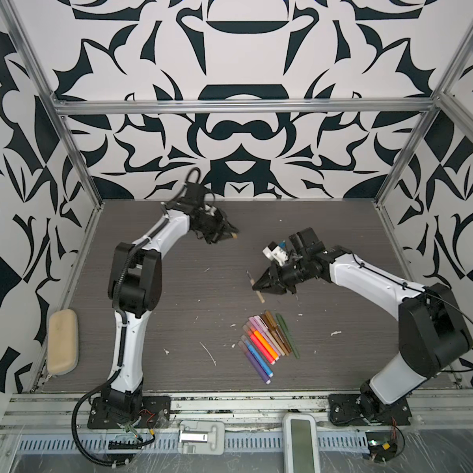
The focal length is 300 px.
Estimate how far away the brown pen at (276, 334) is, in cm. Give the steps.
Real span ≈ 13.8 cm
Opposite edges: (261, 314), (290, 355)
Apparent span = sqrt((290 - 261)^2 + (355 - 314)^2) = 50 px
Depth = focal length * real span / apparent span = 300 * 13.8 / 50 = 82.8 cm
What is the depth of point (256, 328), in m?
0.883
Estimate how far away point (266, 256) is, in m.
0.847
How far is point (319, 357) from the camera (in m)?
0.839
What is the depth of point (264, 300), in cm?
79.6
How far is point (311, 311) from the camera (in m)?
0.931
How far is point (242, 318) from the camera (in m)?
0.911
